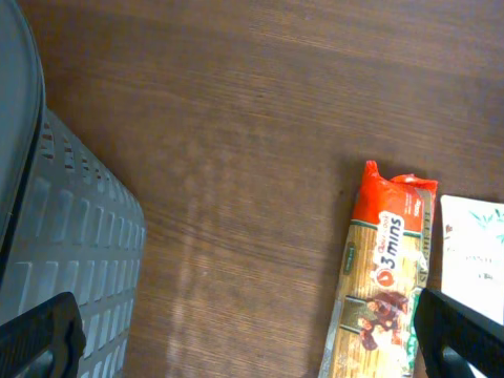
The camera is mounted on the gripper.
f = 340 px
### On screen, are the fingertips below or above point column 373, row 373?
above

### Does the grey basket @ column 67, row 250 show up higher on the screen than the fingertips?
yes

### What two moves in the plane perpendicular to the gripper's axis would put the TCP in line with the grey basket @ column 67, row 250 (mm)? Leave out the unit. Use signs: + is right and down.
[-101, 41]

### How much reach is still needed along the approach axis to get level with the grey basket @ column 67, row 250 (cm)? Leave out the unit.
8.4

